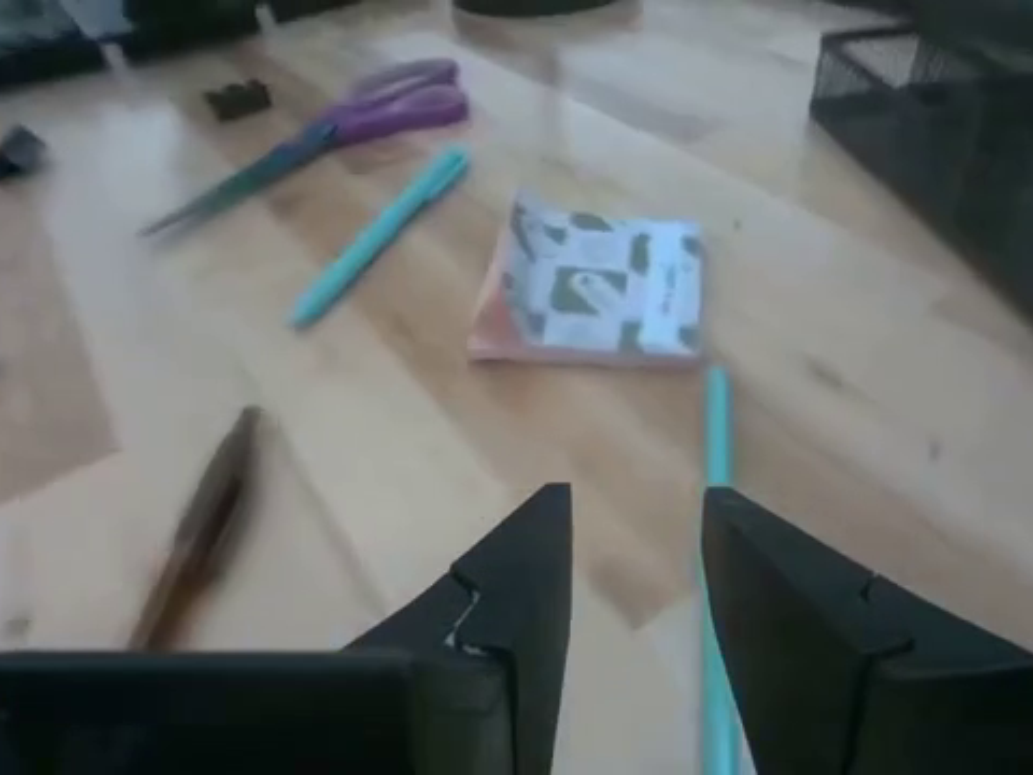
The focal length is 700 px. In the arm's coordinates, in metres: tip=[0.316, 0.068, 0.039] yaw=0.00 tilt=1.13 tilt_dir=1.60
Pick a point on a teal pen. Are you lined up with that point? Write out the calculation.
Teal pen: at (719, 440)
Going straight down, the gripper lands at: (641, 678)
Error right in the image ≈ 0.026 m
Error up in the image ≈ 0.068 m
Image right, in the arm's axes = (cos(yaw), sin(yaw)) = (cos(0.00), sin(0.00)) = (1.000, 0.000)
Image up, in the arm's axes = (-sin(yaw), cos(yaw)) = (0.000, 1.000)
Move = error right × image right + error up × image up = 0.026 × (1.000, 0.000) + 0.068 × (0.000, 1.000) = (0.026, 0.068) m
Goal = tip + move = (0.316, 0.068) + (0.026, 0.068) = (0.342, 0.136) m
Length of the move = √(0.026² + 0.068²) = 0.073 m
Lined up (within 0.02 m)? 0.073 ≥ 0.02, so no
